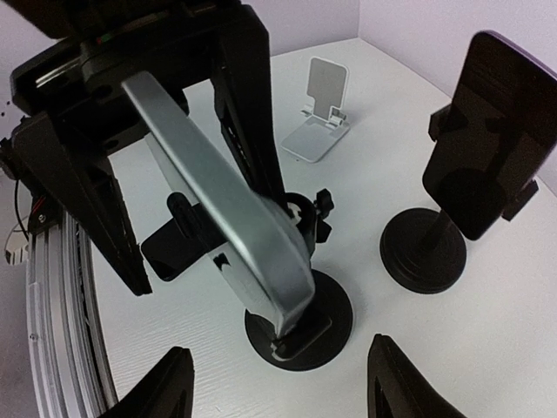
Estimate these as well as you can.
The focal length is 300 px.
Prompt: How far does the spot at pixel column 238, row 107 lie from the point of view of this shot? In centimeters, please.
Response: 10.2cm

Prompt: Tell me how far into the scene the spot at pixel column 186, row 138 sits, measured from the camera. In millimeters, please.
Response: 77mm

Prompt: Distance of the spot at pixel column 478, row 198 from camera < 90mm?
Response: No

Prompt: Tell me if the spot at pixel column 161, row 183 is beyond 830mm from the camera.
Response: No

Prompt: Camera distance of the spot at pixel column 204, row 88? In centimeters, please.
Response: 58.7cm

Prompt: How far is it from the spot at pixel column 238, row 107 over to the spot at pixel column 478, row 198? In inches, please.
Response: 6.9in

